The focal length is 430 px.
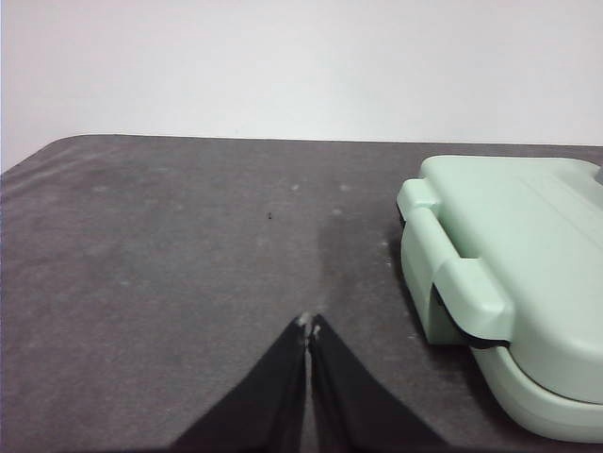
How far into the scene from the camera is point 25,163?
1.928 feet

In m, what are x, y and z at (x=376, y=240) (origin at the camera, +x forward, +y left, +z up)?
(0.436, -0.069, -0.013)

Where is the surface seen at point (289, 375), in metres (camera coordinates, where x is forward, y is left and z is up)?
(0.086, 0.004, -0.030)

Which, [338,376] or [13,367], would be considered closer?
[338,376]

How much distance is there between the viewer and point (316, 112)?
700 millimetres

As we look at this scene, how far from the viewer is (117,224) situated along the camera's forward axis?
0.445 m

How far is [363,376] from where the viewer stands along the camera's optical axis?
0.086 metres

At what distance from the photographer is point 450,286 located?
24.9 centimetres

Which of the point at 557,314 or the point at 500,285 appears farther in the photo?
the point at 500,285

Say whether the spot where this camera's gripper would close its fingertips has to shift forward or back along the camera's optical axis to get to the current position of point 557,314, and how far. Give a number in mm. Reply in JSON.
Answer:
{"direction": "forward", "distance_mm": 83}

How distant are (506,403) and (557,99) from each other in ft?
2.084

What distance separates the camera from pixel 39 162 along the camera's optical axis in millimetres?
593

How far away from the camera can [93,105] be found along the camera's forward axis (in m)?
0.685

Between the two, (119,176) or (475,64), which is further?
(475,64)

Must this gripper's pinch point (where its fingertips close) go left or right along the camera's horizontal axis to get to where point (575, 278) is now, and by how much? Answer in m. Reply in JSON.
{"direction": "right", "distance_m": 0.142}

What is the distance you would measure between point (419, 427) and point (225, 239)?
14.64 inches

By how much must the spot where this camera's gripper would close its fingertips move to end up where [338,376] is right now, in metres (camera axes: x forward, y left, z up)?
(-0.038, -0.005, 0.000)

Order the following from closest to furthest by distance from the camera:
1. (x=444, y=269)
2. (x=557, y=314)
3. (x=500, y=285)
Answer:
(x=557, y=314), (x=500, y=285), (x=444, y=269)

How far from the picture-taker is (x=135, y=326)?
1.031 feet

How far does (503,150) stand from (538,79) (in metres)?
0.122

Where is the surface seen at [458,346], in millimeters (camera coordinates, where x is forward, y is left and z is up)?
(307, -107, -85)

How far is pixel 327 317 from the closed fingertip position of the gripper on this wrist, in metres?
0.211

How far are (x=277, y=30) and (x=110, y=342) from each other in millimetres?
513

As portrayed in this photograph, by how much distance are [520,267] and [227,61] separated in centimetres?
55.8

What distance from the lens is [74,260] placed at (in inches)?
15.21

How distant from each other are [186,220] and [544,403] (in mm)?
363

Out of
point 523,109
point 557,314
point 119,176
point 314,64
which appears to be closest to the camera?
point 557,314
